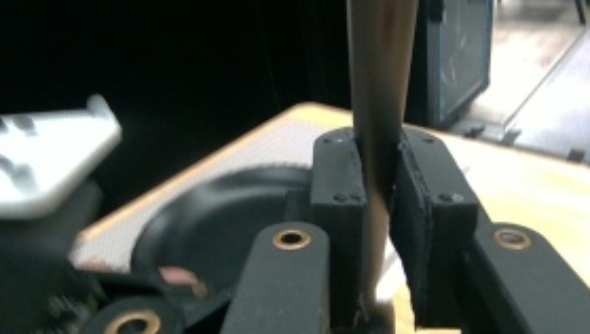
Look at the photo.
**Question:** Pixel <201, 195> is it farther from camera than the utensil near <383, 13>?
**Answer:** yes

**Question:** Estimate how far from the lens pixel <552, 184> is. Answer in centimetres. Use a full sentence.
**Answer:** Pixel <552, 184> appears at a camera distance of 44.9 centimetres.

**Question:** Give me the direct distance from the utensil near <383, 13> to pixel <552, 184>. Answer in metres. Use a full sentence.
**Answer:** The utensil near <383, 13> and pixel <552, 184> sit about 0.458 metres from each other.

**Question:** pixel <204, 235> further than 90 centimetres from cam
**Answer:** no

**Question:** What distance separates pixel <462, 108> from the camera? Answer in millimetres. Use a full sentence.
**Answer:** Seen from the camera, pixel <462, 108> lies at a depth of 1914 millimetres.

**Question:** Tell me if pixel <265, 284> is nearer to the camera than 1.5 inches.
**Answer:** no

